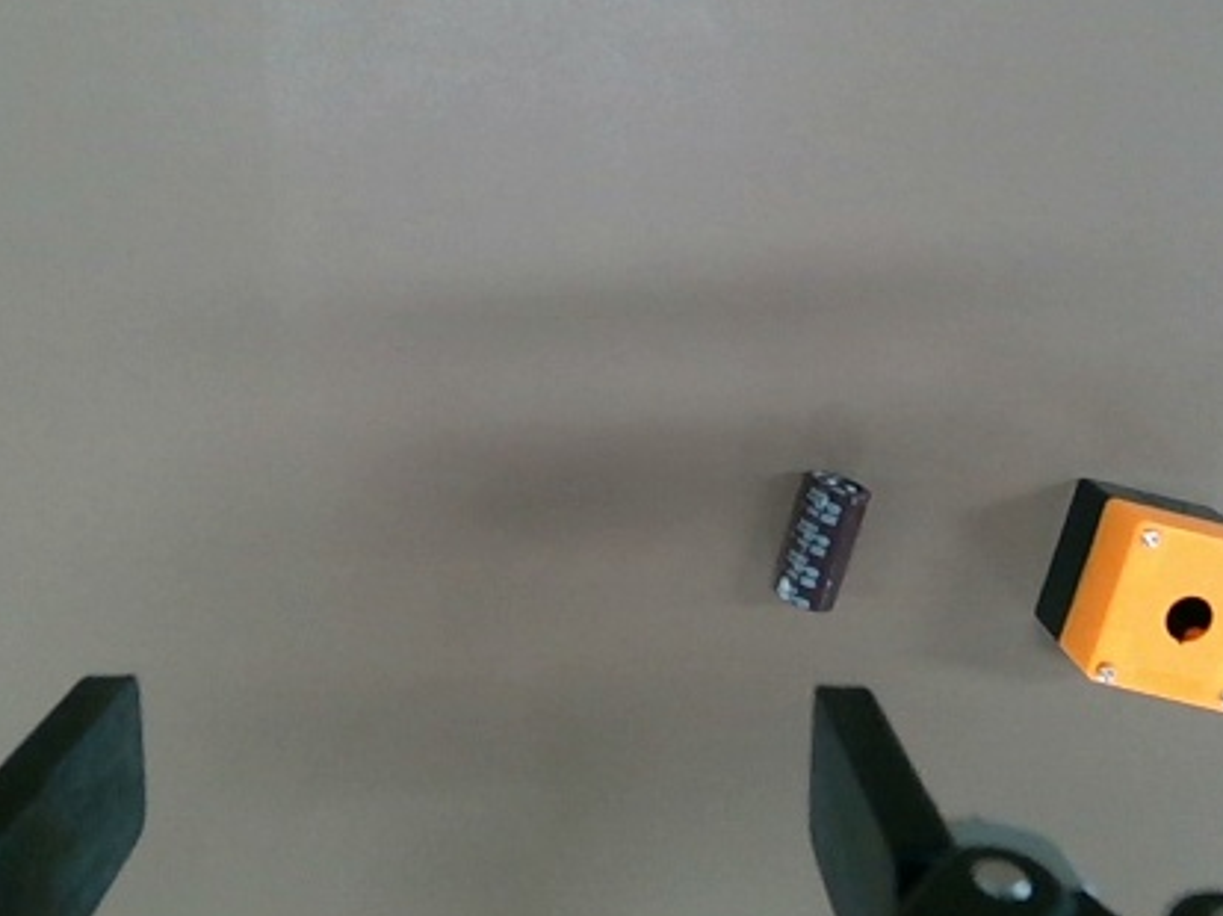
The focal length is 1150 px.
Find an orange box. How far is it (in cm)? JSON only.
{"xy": [1165, 601], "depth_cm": 50.2}
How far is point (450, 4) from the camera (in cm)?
52.8
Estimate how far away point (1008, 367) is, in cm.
55.0
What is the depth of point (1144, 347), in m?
0.547
